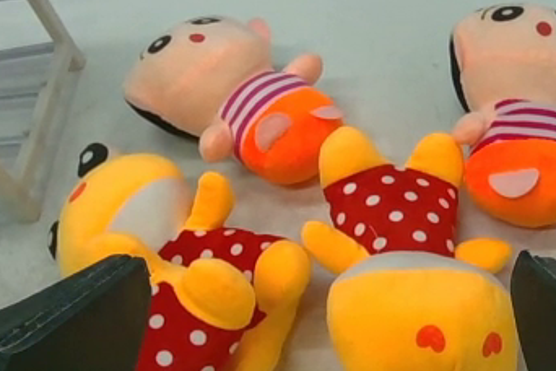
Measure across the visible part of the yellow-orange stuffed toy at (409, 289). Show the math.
Actual size ≈ 9.4 cm
Edges: (329, 297), (499, 282)
Size in the image = √((499 - 329)² + (297 - 282)²) = 171 px
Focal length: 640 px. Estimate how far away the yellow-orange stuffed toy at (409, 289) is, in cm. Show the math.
Depth = focal length × actual size / size in the image = 640 × 9.4 / 171 = 35.2 cm
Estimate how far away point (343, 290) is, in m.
0.348
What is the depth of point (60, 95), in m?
0.593
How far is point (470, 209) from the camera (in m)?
0.458
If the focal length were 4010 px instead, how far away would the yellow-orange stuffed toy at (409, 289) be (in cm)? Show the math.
Depth = focal length × actual size / size in the image = 4010 × 9.4 / 171 = 220.4 cm
